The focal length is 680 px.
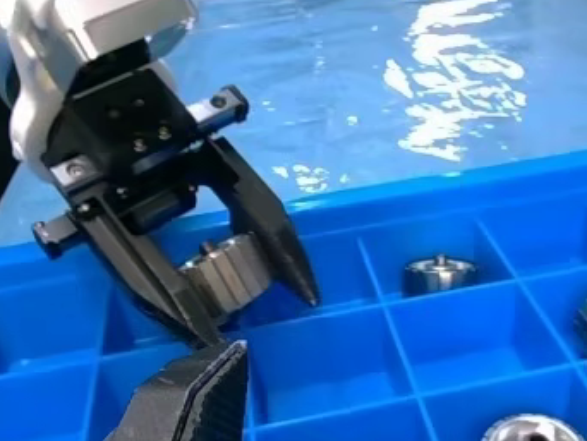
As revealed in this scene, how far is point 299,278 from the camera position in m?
0.241

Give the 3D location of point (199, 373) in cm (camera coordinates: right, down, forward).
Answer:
(-1.2, 1.9, 8.5)

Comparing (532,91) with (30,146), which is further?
(532,91)

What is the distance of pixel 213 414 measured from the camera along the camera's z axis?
0.081 metres

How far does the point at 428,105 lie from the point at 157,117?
0.984 ft

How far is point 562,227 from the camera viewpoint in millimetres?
286

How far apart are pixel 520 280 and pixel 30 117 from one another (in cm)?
18.2

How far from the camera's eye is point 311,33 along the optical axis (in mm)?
684

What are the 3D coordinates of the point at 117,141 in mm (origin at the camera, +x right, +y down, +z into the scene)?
(-60, -26, 240)

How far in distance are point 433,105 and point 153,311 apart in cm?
33.7

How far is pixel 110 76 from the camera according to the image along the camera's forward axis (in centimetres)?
24.1

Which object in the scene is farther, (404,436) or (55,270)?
(55,270)

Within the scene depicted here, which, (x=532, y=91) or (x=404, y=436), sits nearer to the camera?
(x=404, y=436)

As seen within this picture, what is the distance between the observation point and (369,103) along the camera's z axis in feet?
1.692

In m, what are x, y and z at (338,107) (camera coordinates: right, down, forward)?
(0.034, -0.084, 0.519)

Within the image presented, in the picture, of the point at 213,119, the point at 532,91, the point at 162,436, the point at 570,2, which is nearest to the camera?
the point at 162,436

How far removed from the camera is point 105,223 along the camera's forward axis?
23.7 cm

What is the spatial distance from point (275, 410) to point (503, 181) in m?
0.131

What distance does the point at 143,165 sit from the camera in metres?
0.244

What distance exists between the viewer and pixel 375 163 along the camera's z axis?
0.433 metres

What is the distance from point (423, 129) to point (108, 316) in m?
0.276

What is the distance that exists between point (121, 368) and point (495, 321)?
5.47 inches

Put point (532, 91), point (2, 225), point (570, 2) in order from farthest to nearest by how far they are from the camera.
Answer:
point (570, 2) → point (532, 91) → point (2, 225)
